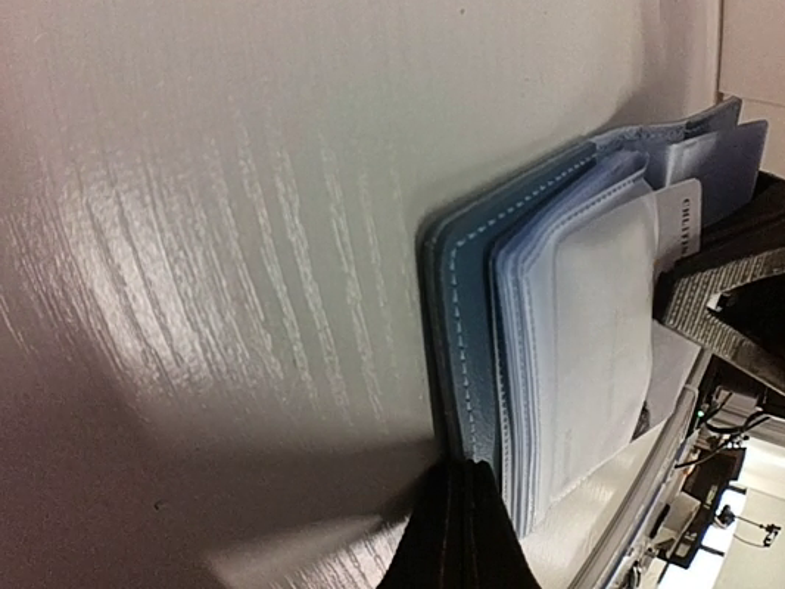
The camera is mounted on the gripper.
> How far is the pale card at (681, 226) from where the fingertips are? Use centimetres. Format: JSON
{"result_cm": 8.7}
